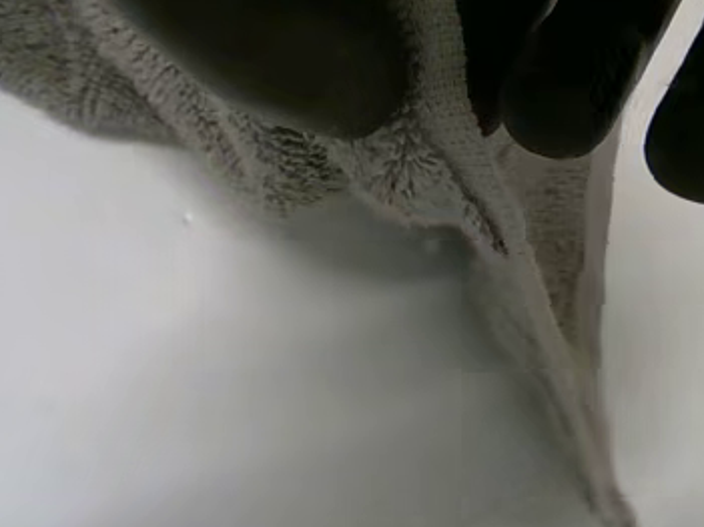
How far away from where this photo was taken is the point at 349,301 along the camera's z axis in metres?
0.219

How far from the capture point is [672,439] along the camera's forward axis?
0.227 metres

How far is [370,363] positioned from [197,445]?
0.047 m

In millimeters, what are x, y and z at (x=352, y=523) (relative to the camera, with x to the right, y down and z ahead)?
(1, 61, 192)

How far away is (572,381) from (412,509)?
5.9cm

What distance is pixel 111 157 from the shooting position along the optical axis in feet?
0.740

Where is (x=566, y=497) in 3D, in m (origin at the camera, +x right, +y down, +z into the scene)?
(0.057, 0.062, 0.209)

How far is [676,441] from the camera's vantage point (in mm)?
227

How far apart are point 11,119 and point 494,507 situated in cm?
16.5

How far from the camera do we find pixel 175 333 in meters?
0.205

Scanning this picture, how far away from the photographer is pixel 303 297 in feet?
0.710

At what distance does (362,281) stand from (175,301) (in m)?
0.049

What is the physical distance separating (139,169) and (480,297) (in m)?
0.102

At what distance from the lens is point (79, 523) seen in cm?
18.0

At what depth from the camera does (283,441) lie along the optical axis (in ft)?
0.648

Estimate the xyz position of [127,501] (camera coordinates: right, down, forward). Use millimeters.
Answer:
(-48, 52, 184)

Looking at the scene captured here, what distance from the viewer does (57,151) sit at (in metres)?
0.222
